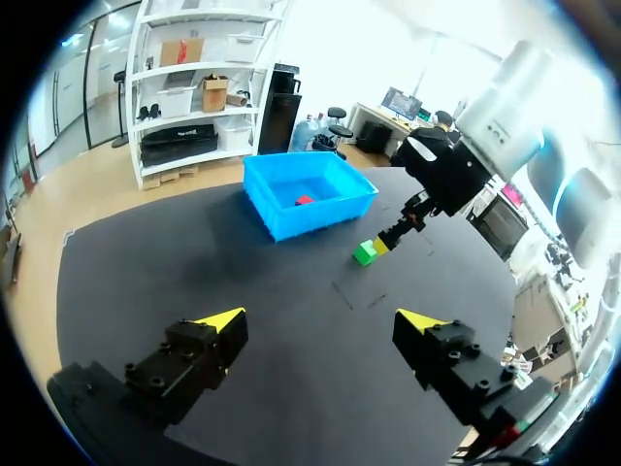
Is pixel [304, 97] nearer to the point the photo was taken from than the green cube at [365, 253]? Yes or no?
No

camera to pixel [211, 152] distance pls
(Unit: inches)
Depth: 58 inches.

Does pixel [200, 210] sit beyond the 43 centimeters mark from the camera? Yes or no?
No

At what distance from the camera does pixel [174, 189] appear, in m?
Roughly 1.26 meters.

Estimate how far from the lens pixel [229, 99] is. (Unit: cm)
Roughly 128 centimeters from the viewpoint.

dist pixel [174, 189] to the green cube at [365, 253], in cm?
That's roughly 157 centimeters.

